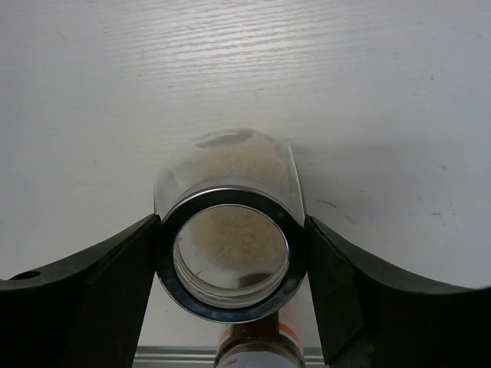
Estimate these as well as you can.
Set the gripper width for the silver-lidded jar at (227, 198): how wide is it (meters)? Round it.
0.06 m
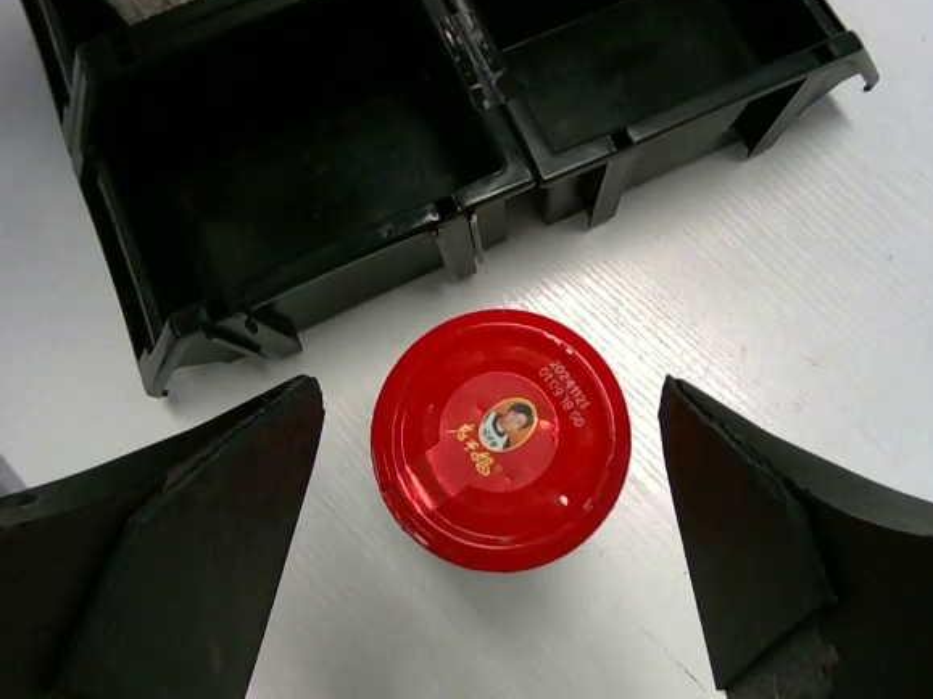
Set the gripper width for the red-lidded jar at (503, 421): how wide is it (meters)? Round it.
0.06 m
